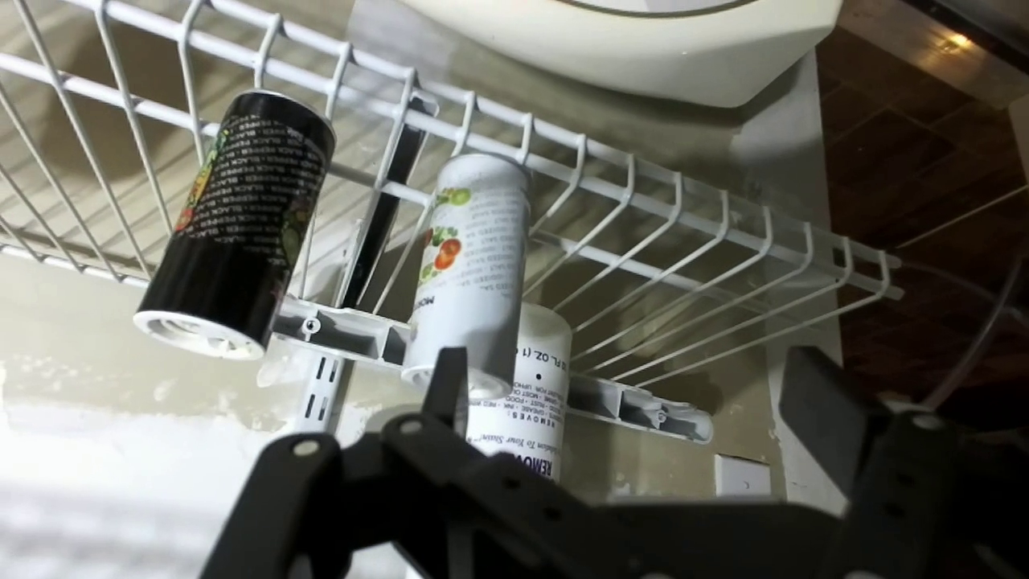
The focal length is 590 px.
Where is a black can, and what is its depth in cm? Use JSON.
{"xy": [212, 300], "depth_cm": 18.8}
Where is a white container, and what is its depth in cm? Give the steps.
Position in the image: (473, 254)
Endpoints: (420, 267), (522, 283)
Size in the image = √((522 - 420)² + (283 - 267)²) = 103 px
Real size ≈ 3.9 cm
Distance from the camera = focal length · real size / size in the image = 590 · 3.9 / 103 = 22.3 cm
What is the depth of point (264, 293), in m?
0.20
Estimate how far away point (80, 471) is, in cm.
41.7
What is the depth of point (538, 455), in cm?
33.3
